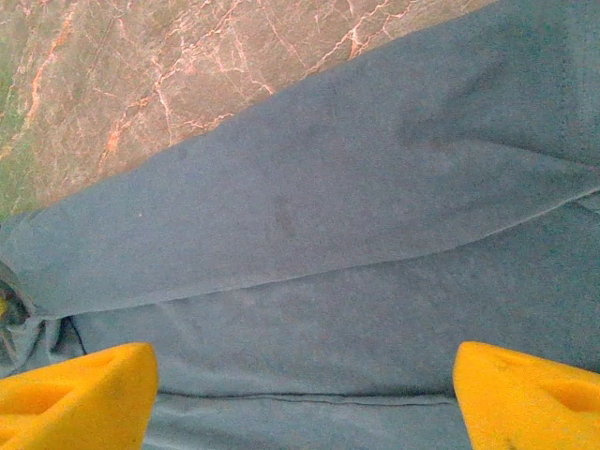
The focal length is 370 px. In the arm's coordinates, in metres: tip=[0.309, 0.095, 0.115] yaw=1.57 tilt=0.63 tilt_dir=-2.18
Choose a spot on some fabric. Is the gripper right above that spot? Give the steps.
Fabric: pixel (305, 257)
Going straight down, the gripper lands at: (408, 275)
Offset right in the image ≈ -0.056 m
Offset up in the image ≈ 0.003 m
Image right, in the arm's axes = (cos(yaw), sin(yaw)) = (cos(1.57), sin(1.57)) = (0.001, 1.000)
Image up, in the arm's axes = (-sin(yaw), cos(yaw)) = (-1.000, 0.001)
Move = offset right × image right + offset up × image up = -0.056 × (0.001, 1.000) + 0.003 × (-1.000, 0.001) = (-0.003, -0.056) m
Goal = tip + move = (0.309, 0.095) + (-0.003, -0.056) = (0.306, 0.039) m
Length of the move = √((-0.003)² + (-0.056)²) = 0.056 m
Lined up (within 0.02 m)? 0.056 ≥ 0.02, so no
